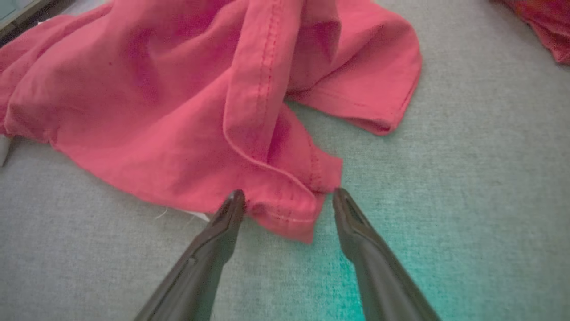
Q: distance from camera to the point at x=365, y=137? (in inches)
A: Around 4.9 in
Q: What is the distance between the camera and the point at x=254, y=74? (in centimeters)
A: Around 8.5 cm
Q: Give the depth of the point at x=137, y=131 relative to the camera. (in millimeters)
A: Around 133 mm
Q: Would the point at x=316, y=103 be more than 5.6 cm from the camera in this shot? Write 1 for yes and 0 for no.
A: 1
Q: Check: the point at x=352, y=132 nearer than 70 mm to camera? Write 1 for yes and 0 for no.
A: 0
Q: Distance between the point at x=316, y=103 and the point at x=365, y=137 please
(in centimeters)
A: Around 3.6 cm
